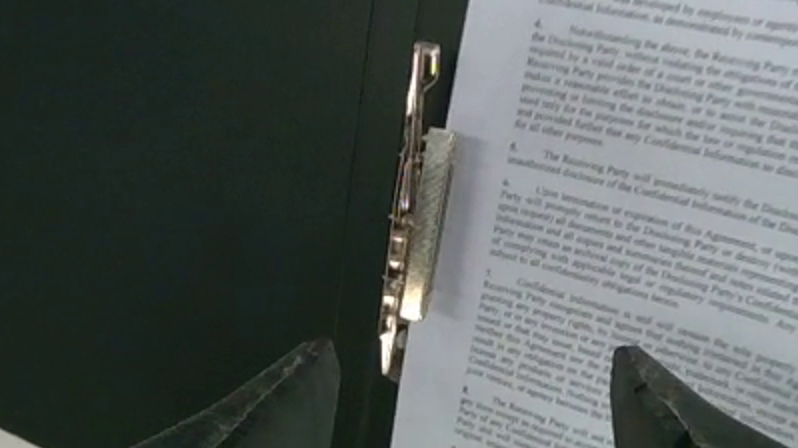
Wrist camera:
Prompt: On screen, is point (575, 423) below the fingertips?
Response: yes

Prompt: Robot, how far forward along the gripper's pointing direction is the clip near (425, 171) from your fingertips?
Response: 12.4 centimeters

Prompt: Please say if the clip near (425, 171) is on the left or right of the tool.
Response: left

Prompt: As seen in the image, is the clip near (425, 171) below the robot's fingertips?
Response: no

